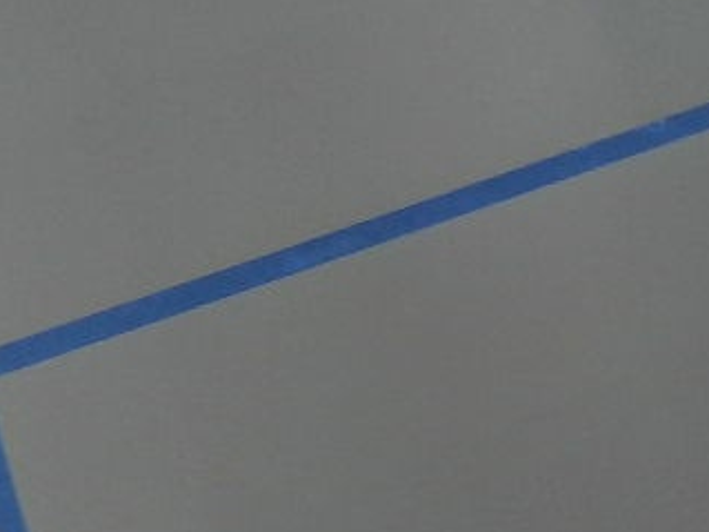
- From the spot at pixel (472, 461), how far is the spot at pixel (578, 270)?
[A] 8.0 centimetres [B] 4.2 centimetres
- A
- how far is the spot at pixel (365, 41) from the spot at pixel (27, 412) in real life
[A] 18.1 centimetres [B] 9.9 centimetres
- A
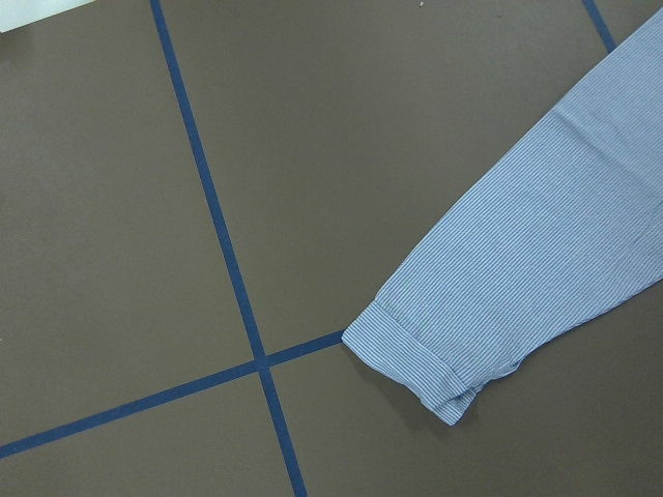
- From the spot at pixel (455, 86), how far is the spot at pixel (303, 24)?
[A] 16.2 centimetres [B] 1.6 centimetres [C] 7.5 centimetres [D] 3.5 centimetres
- A
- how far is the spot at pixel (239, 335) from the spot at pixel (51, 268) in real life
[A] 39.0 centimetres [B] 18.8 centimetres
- B
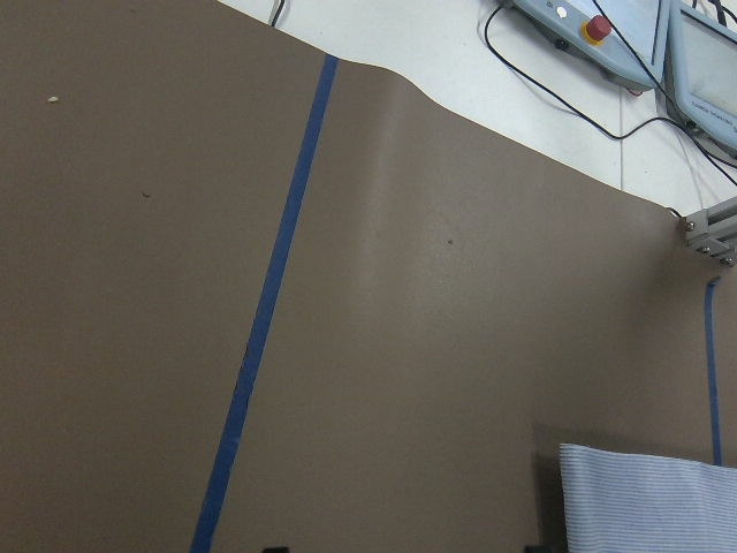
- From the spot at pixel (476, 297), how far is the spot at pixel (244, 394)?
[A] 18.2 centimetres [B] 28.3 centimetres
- A
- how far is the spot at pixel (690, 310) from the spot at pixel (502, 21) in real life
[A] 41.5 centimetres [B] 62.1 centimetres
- A
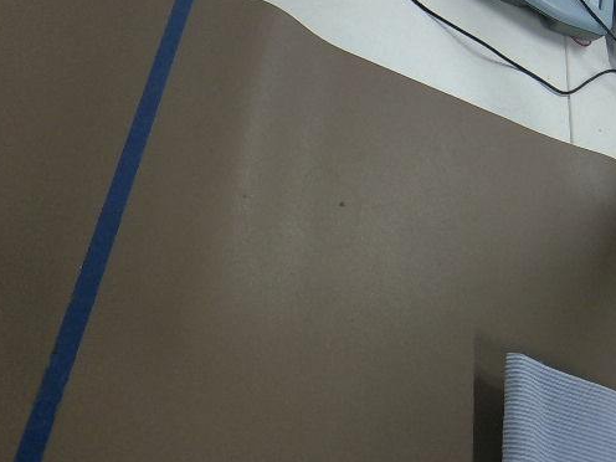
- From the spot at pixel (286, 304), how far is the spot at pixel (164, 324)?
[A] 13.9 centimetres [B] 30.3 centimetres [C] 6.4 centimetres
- C
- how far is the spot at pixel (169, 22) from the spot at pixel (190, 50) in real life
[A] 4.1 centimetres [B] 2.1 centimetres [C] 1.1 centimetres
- B
